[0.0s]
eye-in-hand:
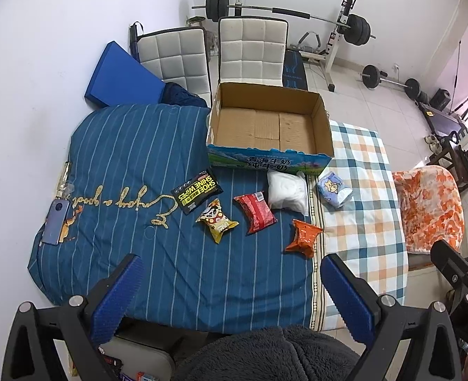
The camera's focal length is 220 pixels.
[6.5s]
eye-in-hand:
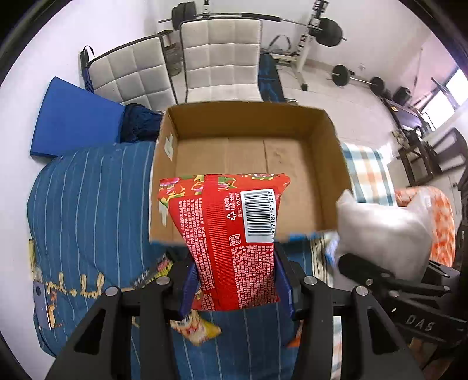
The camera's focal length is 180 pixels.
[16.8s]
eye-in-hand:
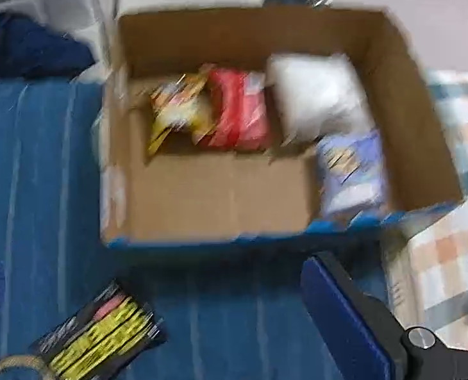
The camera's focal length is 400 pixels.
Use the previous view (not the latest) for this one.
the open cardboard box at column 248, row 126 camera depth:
0.376 meters
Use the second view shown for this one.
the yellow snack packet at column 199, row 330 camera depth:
0.258 meters
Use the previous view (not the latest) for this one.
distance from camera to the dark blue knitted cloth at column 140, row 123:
0.677 meters
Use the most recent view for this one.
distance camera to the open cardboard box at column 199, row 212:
0.419 meters
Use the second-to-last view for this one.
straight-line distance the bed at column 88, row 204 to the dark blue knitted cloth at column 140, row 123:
0.501 meters
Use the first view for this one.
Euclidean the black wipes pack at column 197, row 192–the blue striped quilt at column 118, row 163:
0.276 meters
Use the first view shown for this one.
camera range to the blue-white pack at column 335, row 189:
0.557 meters
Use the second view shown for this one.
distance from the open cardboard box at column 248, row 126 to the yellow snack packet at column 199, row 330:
0.430 meters
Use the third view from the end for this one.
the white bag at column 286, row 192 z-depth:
0.536 meters
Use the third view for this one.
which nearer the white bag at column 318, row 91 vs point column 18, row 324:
Point column 18, row 324
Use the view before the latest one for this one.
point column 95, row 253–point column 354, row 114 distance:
2.235 meters
